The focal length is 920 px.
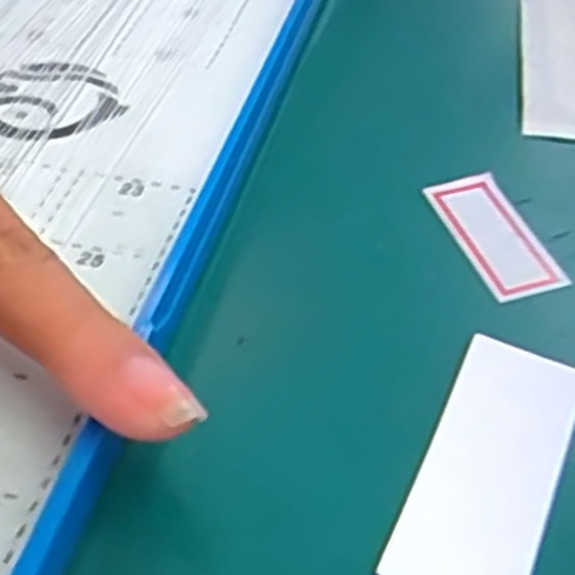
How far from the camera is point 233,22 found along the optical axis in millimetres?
225

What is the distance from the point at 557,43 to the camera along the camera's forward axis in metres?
0.233

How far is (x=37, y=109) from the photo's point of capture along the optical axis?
7.69 inches

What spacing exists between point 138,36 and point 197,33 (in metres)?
0.014

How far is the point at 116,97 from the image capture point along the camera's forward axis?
201 millimetres

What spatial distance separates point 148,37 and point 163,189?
5.9cm

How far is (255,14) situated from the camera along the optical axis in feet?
0.748

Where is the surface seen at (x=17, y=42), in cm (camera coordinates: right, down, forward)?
(-6.2, -5.7, 21.7)

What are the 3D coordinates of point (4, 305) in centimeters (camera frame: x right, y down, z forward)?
(-3.9, 0.2, 13.1)

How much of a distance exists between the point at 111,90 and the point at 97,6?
0.043 m

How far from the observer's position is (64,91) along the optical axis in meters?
0.202

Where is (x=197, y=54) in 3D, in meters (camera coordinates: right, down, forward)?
(-0.021, -0.054, 0.214)

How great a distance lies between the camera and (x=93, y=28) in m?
0.223

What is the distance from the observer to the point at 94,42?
0.218 meters

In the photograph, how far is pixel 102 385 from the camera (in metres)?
0.122

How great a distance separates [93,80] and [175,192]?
0.044 m

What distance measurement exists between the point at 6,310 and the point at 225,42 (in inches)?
4.32
